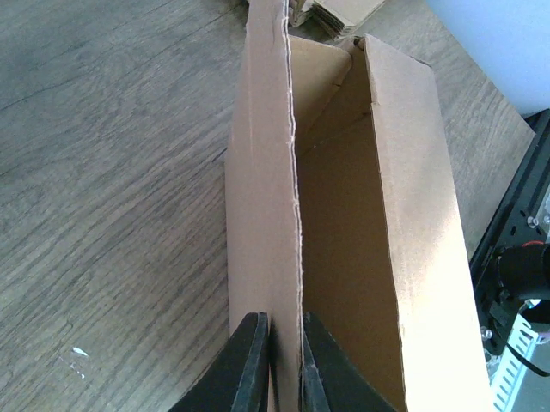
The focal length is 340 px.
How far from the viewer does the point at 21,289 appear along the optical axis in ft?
0.810

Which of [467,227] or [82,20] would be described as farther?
[467,227]

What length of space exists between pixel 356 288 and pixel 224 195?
0.173m

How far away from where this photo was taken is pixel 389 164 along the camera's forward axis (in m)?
0.152

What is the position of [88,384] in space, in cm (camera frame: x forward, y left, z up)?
(24.9, 14.2, -13.1)

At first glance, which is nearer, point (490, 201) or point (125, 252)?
point (125, 252)

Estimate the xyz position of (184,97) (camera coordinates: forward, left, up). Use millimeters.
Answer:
(327, 92, 109)

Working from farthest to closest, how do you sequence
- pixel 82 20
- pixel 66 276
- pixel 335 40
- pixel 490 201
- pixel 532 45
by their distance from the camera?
pixel 532 45
pixel 490 201
pixel 335 40
pixel 82 20
pixel 66 276

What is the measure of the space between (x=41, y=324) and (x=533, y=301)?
21.32 inches

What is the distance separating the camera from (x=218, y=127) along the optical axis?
333 millimetres

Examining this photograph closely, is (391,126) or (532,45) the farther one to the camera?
(532,45)

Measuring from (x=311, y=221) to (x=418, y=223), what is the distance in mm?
102

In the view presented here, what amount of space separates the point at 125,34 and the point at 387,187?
0.303m

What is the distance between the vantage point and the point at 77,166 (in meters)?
0.279

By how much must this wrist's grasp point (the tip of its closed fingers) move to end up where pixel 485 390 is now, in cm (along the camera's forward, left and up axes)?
(5.5, -9.3, -4.7)

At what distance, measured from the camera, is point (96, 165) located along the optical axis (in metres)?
0.284

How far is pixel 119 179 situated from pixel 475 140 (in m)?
0.460

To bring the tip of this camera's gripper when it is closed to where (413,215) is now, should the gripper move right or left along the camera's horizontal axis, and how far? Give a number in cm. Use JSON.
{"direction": "right", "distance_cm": 6.1}

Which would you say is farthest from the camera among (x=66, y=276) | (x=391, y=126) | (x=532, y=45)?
(x=532, y=45)

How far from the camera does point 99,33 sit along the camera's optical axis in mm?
310

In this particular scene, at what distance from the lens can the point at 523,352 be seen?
16.07 inches

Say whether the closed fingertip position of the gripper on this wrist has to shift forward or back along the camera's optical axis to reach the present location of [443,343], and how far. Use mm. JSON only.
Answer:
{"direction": "forward", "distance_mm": 50}

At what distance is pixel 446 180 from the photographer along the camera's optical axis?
172mm

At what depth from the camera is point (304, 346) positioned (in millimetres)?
71

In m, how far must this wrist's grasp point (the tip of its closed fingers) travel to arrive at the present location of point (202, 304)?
0.212

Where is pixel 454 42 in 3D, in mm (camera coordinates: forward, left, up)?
(501, -264, 251)

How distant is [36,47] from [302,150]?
0.249 m
